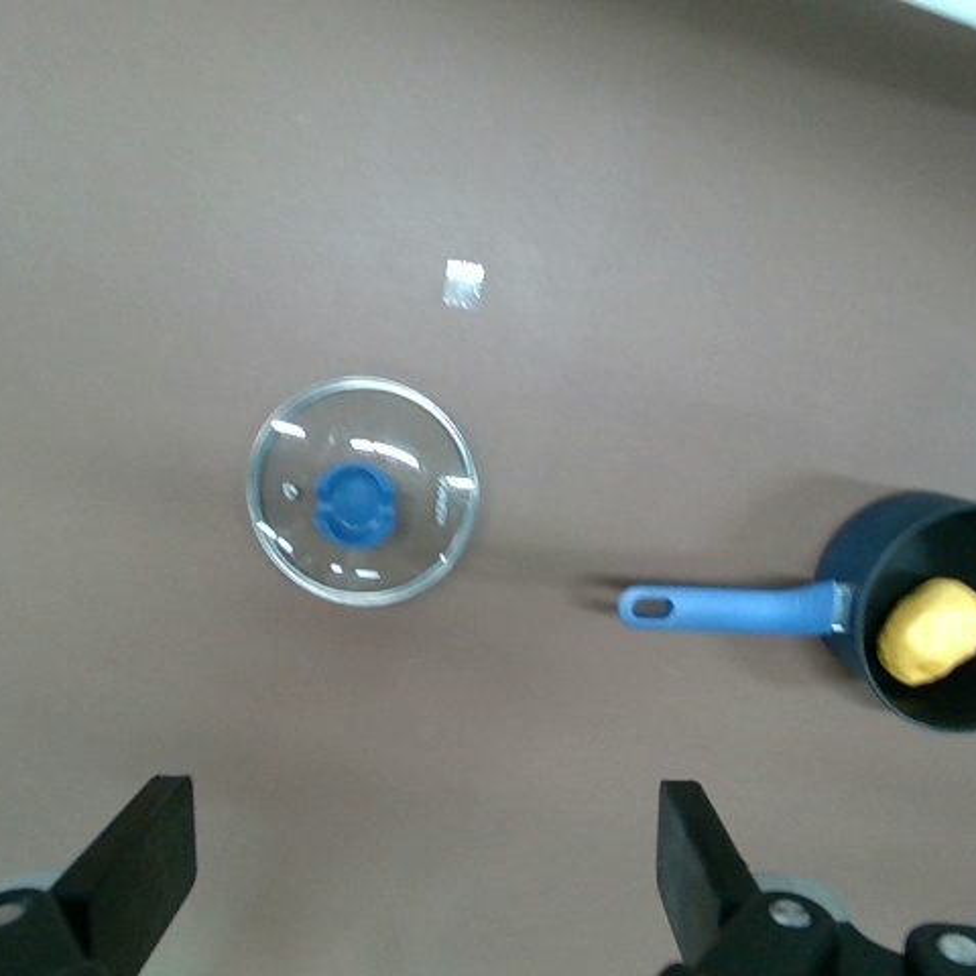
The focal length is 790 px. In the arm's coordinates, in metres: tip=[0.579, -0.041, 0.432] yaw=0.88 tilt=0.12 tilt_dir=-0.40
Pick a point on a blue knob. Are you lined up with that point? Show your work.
Blue knob: pixel (354, 493)
Going straight down, the gripper lands at: (446, 463)
Gap right in the picture: about -0.063 m
Gap up in the picture: about -0.010 m
Picture right, in the arm's axes = (cos(yaw), sin(yaw)) = (cos(0.88), sin(0.88)) = (0.637, 0.771)
Picture up, in the arm's axes = (-sin(yaw), cos(yaw)) = (-0.771, 0.637)
Move = gap right * picture right + gap up * picture up = -0.063 * (0.637, 0.771) + (-0.010) * (-0.771, 0.637) = (-0.032, -0.055) m
New position = tip + move = (0.579, -0.041) + (-0.032, -0.055) = (0.547, -0.096) m
Length of the move = sqrt((-0.032)^2 + (-0.055)^2) = 0.064 m
Lined up (within 0.02 m)? 0.064 >= 0.02, so no
